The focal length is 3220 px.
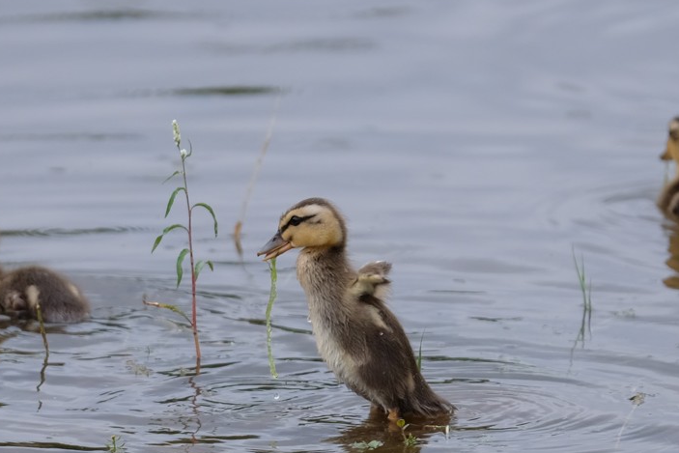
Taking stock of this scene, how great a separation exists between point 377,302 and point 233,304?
2.71 meters

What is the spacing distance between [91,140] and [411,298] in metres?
6.46

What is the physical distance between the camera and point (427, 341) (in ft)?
47.6

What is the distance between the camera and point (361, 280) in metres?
12.8

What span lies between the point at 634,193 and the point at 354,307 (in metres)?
7.26

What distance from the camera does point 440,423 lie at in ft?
41.5

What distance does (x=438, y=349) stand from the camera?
565 inches

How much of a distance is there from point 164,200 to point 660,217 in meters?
2.96

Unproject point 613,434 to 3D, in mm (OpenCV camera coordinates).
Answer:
(1034, 783, 12138)

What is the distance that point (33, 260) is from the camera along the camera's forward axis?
17590 mm

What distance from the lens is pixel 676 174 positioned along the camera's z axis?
20.1m

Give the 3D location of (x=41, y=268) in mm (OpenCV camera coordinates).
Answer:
(-1474, 205, 15888)

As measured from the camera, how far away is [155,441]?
1216 cm

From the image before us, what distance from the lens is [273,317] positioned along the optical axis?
15.4m

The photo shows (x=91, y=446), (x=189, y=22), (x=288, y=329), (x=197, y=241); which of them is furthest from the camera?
(x=189, y=22)

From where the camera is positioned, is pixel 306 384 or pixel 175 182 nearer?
pixel 306 384

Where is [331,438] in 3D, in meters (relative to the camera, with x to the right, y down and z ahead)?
(-0.03, 0.82, 12.41)

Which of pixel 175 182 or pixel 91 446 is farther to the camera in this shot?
pixel 175 182

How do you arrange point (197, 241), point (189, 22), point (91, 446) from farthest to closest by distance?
point (189, 22), point (197, 241), point (91, 446)

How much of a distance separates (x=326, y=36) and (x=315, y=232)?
1430 cm

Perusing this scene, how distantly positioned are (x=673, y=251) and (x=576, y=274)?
1.36 meters

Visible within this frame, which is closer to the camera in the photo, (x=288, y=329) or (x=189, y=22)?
(x=288, y=329)

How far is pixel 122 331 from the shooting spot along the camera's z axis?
598 inches
